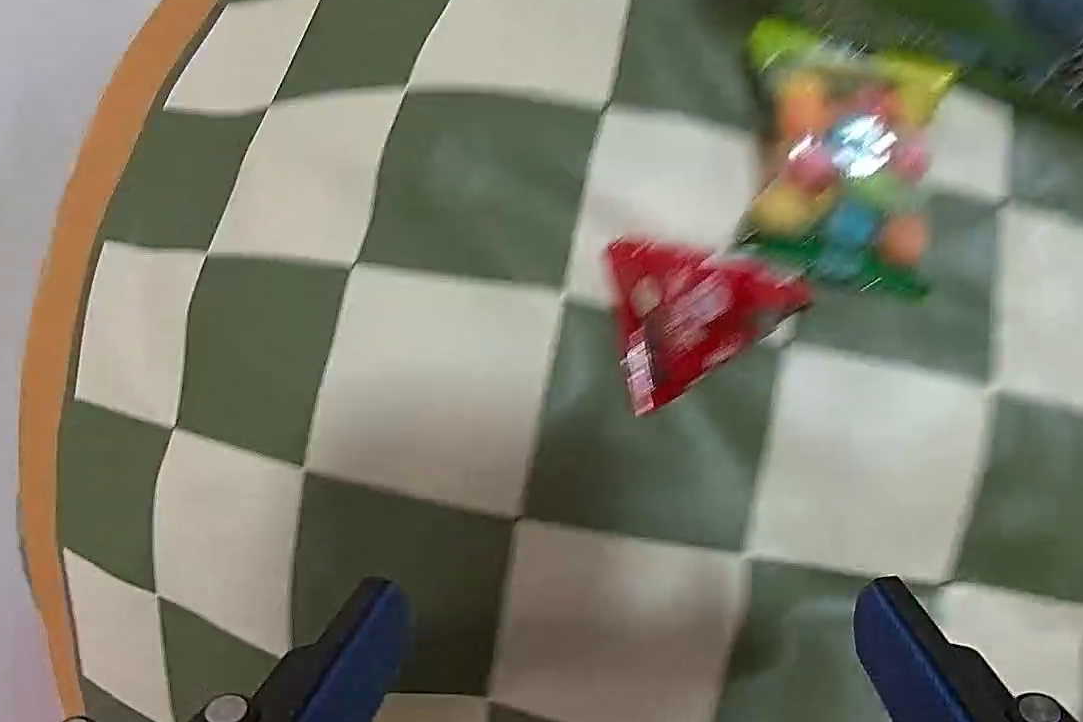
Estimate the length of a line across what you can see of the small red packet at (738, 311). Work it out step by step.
Physical size ≈ 6.3 cm
Edge pixels: (617, 329), (808, 301)
Size in pixels = √((808 - 617)² + (329 - 301)²) = 193 px
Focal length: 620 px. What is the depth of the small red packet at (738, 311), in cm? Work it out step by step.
Depth = focal length × physical size / size in pixels = 620 × 6.3 / 193 = 20.2 cm
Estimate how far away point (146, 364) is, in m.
0.217
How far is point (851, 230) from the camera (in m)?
0.188
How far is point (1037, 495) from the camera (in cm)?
18.5
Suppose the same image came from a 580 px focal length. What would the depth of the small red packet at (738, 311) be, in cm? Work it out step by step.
Depth = focal length × physical size / size in pixels = 580 × 6.3 / 193 = 18.9 cm
